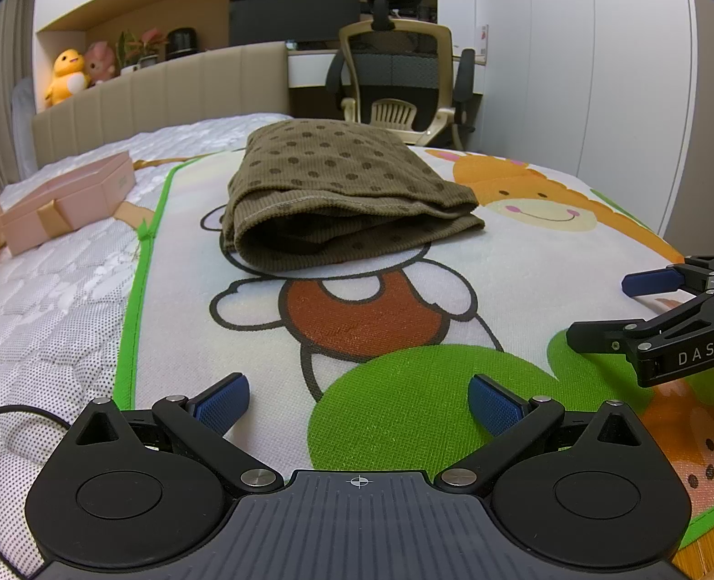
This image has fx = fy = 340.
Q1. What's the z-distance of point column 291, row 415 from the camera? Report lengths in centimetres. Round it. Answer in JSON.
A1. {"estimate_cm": 14}

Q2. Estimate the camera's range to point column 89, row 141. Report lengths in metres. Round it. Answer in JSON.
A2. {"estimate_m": 1.17}

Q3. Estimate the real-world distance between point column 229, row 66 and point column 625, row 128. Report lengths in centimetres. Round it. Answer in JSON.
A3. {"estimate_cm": 145}

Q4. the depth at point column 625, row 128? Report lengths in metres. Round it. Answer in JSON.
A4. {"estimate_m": 0.64}

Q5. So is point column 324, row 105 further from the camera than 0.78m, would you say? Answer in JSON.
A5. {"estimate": true}

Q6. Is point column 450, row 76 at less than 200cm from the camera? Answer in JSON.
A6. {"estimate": true}

